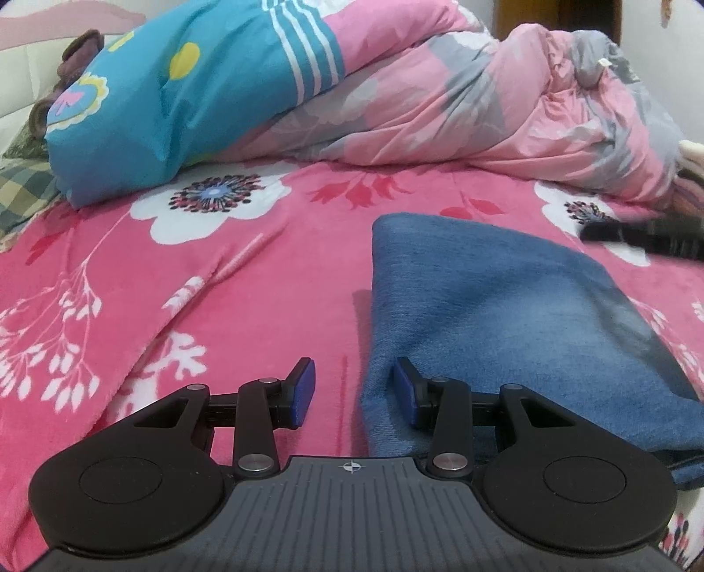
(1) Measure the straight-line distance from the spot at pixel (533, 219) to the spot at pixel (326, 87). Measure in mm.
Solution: 342 mm
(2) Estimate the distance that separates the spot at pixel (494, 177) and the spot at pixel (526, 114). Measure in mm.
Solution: 149 mm
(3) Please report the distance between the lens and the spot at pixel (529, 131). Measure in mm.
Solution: 480 mm
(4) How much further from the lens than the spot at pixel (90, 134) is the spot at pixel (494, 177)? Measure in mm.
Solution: 217 mm
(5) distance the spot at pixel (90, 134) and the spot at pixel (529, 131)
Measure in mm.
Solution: 680 mm
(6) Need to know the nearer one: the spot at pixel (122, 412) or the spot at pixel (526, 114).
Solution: the spot at pixel (122, 412)
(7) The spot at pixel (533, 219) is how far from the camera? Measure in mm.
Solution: 398 mm
